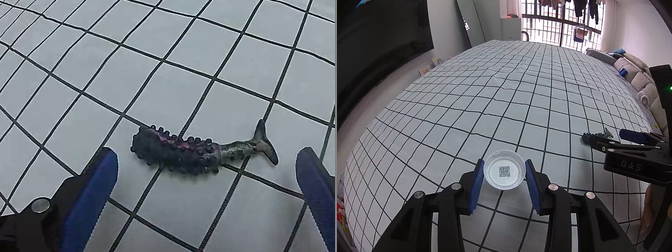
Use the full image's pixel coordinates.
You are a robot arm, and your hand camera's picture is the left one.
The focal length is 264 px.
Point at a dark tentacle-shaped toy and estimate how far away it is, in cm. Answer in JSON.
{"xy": [197, 149], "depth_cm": 12.8}
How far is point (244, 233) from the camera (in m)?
0.11
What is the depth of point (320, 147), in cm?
13.6
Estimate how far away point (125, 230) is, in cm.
11.6
